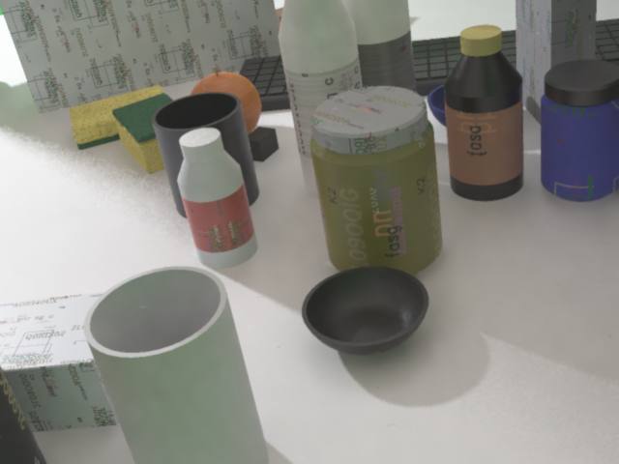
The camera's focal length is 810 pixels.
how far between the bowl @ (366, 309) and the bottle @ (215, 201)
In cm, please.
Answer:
About 13.7 cm, straight-line.
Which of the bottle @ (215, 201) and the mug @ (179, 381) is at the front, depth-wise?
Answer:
That's the mug.
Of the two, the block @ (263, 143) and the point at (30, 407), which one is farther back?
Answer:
The block @ (263, 143) lies farther out.
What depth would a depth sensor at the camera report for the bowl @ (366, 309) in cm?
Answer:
Around 54.2 cm.
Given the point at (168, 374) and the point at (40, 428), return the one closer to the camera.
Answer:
The point at (168, 374) is nearer the lens.
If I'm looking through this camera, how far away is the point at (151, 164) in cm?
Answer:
That's 76.8 cm.
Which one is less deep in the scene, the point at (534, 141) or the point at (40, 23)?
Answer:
The nearer one is the point at (534, 141).
